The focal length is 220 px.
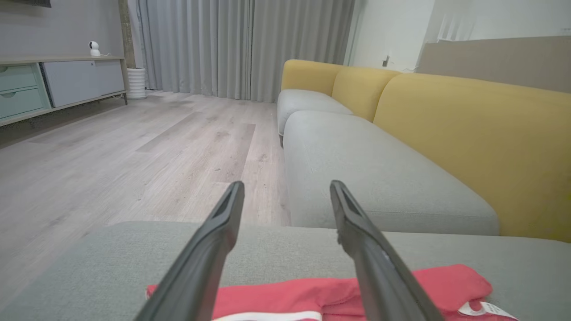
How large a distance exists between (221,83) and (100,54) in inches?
60.67

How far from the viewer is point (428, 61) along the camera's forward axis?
4.919ft

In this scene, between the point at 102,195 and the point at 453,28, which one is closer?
the point at 102,195

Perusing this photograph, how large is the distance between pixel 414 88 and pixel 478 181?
640 mm

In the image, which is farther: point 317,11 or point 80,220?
point 317,11

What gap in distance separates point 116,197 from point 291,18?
319.4 cm

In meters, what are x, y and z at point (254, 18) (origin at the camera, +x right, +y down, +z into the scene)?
(-0.444, -2.145, 3.029)

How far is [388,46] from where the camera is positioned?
2018mm

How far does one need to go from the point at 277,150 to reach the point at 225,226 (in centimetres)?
163.6

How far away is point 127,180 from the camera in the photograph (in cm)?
111.1

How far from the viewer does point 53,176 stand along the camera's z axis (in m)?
1.058

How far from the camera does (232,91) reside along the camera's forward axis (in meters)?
3.443

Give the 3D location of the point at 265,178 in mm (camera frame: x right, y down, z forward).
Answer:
(-118, 51, 1294)

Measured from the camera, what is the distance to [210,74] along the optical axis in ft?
10.936

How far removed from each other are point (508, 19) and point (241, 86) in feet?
9.976

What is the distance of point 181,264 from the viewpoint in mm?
64

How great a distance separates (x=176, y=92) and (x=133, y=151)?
2302 mm

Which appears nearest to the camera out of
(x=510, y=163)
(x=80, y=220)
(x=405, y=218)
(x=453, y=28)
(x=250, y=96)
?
(x=405, y=218)

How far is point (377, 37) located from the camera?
2.272 meters

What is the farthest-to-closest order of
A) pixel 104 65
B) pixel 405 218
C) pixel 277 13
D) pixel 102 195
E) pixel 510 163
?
1. pixel 277 13
2. pixel 104 65
3. pixel 102 195
4. pixel 510 163
5. pixel 405 218

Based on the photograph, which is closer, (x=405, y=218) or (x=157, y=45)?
(x=405, y=218)

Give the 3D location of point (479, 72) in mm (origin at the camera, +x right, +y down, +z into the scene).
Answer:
(1018, -513, 1100)

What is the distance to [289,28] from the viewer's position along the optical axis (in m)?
3.104
